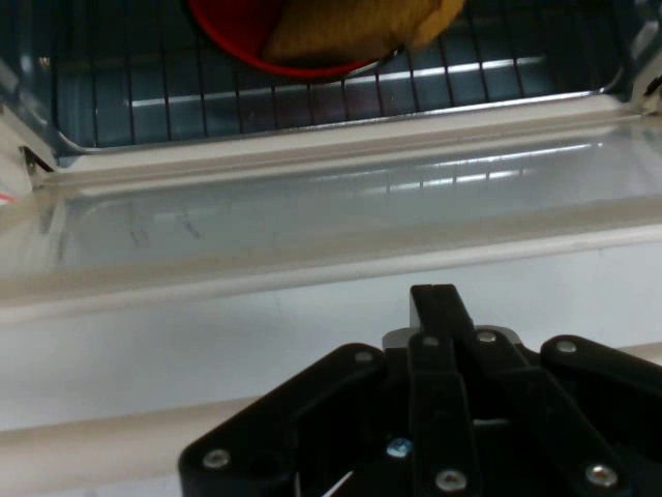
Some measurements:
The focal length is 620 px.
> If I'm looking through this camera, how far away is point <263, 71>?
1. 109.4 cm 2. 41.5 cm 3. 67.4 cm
2
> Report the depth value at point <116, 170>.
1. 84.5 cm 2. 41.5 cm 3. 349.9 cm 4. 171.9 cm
2
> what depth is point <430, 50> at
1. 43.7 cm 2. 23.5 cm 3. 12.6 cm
1
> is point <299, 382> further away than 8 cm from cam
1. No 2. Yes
2
